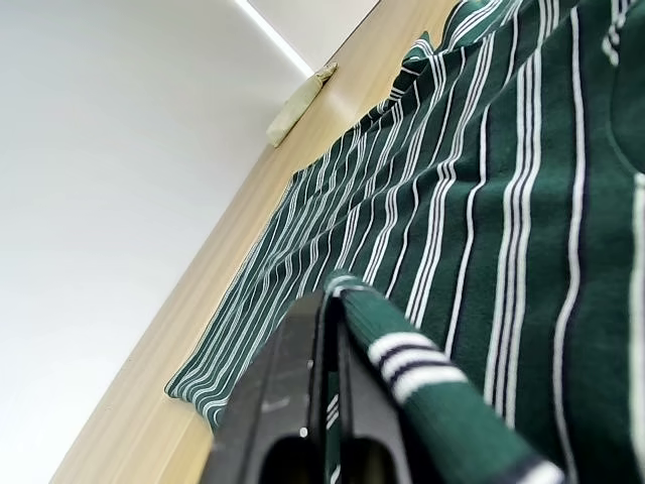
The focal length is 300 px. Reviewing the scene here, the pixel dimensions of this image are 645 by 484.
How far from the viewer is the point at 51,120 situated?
0.548 metres

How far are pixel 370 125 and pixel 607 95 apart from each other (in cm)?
18.0

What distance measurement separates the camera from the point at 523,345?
69mm

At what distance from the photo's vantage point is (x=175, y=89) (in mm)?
697

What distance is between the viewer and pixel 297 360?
6.0cm

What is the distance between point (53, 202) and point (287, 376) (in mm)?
687

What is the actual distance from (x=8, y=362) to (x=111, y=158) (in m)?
0.395

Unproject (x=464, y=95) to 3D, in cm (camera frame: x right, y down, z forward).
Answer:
(8.8, -10.7, 19.6)

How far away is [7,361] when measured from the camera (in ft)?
1.563

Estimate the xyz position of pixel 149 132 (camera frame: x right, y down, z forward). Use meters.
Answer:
(-0.378, -0.277, 0.655)

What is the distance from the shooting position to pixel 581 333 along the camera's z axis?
0.197 ft

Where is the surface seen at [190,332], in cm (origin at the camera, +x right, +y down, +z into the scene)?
(-18.1, 9.4, 40.9)

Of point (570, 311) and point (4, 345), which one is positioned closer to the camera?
point (570, 311)

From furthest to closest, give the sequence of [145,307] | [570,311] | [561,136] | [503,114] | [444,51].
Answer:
1. [145,307]
2. [444,51]
3. [503,114]
4. [561,136]
5. [570,311]

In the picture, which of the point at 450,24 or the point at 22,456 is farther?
the point at 22,456

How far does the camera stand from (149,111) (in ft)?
2.164

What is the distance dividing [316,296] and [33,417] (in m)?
0.678

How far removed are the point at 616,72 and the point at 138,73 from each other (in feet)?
2.685

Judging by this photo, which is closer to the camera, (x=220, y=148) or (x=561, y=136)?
(x=561, y=136)

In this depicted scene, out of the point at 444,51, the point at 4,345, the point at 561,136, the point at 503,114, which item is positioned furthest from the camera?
the point at 4,345

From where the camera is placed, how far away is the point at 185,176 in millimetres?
691

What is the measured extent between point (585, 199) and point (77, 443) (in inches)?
29.07

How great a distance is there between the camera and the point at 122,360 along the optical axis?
0.582 m
